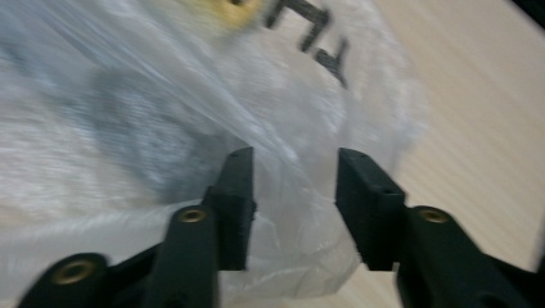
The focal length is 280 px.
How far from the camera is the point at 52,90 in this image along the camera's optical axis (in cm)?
17.3

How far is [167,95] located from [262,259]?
12.6 cm

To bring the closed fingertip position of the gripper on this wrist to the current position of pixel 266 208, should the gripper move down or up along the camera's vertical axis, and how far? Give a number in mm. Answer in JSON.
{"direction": "down", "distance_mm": 30}

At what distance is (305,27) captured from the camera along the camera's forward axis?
22.6 centimetres

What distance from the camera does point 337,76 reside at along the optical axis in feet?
0.735

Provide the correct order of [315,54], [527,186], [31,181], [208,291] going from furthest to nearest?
[527,186]
[315,54]
[31,181]
[208,291]

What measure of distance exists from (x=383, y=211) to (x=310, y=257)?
12.3cm

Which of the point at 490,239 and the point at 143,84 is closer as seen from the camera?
the point at 143,84

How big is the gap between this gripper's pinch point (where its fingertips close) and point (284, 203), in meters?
0.083

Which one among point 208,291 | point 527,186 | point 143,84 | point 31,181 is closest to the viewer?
point 208,291

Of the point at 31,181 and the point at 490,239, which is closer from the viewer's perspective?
the point at 31,181

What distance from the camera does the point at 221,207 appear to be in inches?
2.91

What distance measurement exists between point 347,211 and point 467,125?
0.227 meters

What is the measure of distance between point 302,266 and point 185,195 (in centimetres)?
8.9

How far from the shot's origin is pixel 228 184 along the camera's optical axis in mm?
79

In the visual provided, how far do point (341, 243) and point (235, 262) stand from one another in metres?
0.132

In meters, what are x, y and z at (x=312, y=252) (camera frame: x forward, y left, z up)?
(0.186, -0.027, -0.066)

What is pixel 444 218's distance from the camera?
6.8 cm

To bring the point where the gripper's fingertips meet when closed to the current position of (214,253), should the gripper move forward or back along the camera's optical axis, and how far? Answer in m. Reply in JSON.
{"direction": "back", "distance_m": 0.055}

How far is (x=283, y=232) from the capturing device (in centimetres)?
18.6

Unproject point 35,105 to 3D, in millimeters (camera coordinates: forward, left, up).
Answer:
(170, 145, 29)

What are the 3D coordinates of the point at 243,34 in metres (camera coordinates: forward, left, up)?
(0.206, 0.021, 0.089)

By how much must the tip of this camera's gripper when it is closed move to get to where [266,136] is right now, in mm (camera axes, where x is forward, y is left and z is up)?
(84, 13, 19)

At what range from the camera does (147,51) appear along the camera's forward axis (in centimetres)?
18.8

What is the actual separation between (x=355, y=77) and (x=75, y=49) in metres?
0.202

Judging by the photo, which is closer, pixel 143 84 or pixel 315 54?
pixel 143 84

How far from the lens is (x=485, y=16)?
30.0cm
